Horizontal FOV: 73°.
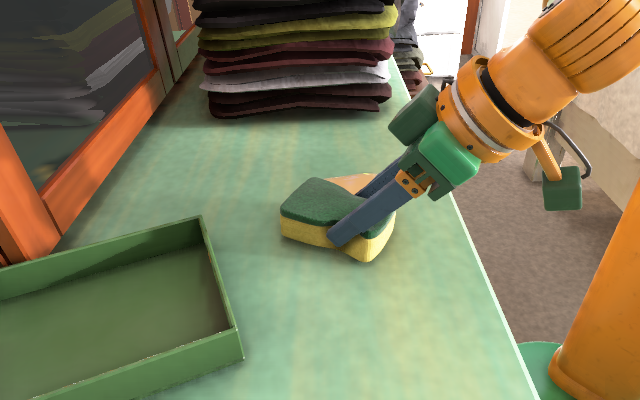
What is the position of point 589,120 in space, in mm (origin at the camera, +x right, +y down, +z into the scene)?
(879, -259, 1411)

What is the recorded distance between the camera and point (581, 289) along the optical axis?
129.8 cm

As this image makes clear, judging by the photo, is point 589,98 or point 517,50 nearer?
point 517,50

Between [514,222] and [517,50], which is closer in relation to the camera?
[517,50]

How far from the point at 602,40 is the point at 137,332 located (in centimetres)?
35.3

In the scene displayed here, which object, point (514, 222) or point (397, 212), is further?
point (514, 222)

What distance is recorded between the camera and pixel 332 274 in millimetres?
371

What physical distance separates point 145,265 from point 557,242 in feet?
4.757

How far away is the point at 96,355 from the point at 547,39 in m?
0.358

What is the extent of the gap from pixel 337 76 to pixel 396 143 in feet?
0.436

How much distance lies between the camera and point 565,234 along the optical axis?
1.498m

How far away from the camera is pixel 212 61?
0.607m

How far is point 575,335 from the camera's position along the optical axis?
0.781 metres

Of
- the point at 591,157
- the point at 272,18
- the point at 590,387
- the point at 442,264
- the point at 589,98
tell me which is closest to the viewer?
the point at 442,264

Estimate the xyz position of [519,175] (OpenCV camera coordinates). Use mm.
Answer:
(833, -102, 1806)

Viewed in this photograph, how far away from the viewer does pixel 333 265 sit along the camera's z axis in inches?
14.97

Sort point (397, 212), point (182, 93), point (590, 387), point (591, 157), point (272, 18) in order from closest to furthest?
1. point (397, 212)
2. point (272, 18)
3. point (182, 93)
4. point (590, 387)
5. point (591, 157)

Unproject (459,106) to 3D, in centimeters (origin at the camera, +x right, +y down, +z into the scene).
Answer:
(8.9, -6.0, 27.7)

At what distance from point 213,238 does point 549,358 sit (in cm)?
80.6

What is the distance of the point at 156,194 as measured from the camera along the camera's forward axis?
48.4cm

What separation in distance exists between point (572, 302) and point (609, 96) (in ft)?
1.925

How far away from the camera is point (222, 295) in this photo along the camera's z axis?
31.2cm

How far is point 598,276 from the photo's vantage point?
27.69 inches
